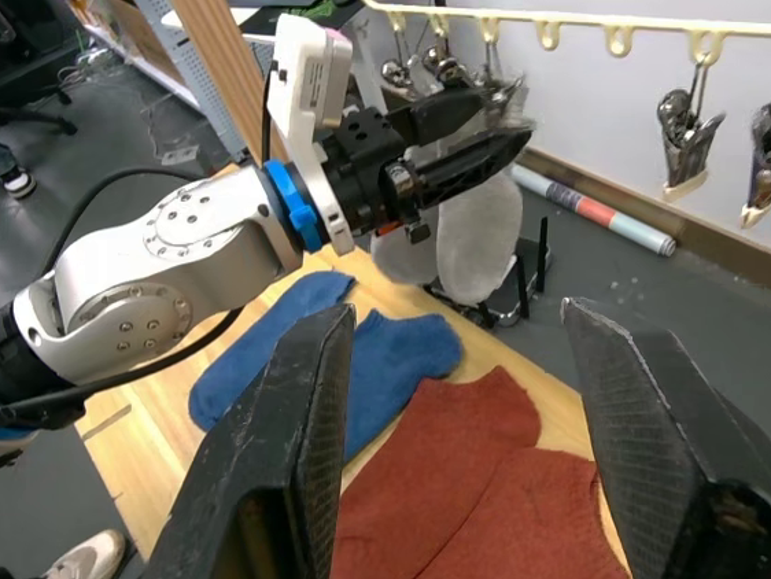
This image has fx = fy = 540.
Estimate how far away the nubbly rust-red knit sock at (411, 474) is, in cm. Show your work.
Physical size: about 7.3 cm
Edges: (382, 448), (464, 520)
Size in pixels = sqrt((464 - 382)^2 + (520 - 448)^2) = 109 px
Depth = focal length * physical size / size in pixels = 540 * 7.3 / 109 = 36.2 cm
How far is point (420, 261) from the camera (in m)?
0.419
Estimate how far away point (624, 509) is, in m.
0.077
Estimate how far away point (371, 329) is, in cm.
45.9
